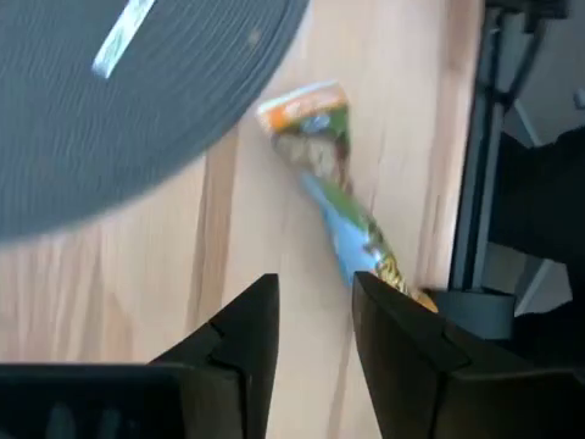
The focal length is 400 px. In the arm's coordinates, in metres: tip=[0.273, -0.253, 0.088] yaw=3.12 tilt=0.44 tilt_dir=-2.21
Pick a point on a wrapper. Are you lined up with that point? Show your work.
Wrapper: pixel (302, 117)
Spot straight below the gripper: (253, 262)
Offset right in the image ~ 0.025 m
Offset up in the image ~ 0.076 m
Image right, in the arm's axes = (cos(yaw), sin(yaw)) = (cos(3.12), sin(3.12)) = (-1.000, 0.022)
Image up, in the arm's axes = (-sin(yaw), cos(yaw)) = (-0.022, -1.000)
Move = offset right * image right + offset up * image up = 0.025 * (-1.000, 0.022) + 0.076 * (-0.022, -1.000) = (-0.027, -0.075) m
Goal = tip + move = (0.273, -0.253) + (-0.027, -0.075) = (0.246, -0.328) m
Length of the move = sqrt((-0.027)**2 + (-0.075)**2) = 0.080 m
Lined up (within 0.02 m)? 0.080 >= 0.02, so no
